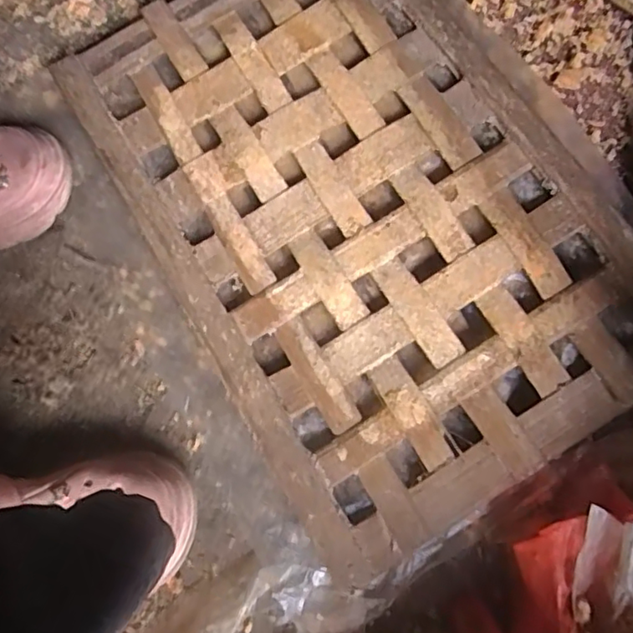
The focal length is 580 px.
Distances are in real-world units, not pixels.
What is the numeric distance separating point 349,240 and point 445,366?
0.439 feet

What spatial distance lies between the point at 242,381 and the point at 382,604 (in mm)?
202

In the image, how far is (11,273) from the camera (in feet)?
1.80

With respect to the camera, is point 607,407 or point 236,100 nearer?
point 607,407

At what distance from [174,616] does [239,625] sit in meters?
0.05

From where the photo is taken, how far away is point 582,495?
461 mm

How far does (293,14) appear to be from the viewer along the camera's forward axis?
54.9 centimetres

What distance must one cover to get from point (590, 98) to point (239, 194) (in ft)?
1.17

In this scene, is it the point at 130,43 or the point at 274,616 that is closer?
the point at 274,616

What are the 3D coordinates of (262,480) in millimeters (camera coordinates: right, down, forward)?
(-43, 131, 485)

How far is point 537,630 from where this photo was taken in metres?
0.41

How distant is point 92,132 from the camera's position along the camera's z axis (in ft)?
1.79

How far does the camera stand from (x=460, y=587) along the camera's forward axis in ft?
1.55

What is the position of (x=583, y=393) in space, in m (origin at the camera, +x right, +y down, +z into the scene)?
(0.210, 0.059, 0.456)

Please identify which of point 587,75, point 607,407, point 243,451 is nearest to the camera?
point 607,407

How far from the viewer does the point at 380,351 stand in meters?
0.48

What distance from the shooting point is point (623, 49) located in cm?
55.4

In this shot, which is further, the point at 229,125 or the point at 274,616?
the point at 229,125

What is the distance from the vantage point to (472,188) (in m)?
0.49

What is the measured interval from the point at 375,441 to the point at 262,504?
0.342 ft

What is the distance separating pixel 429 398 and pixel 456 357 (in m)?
0.04

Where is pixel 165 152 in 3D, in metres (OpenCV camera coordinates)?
(-0.141, -0.155, 0.537)

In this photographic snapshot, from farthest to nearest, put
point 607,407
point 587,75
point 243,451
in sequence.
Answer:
point 587,75
point 243,451
point 607,407
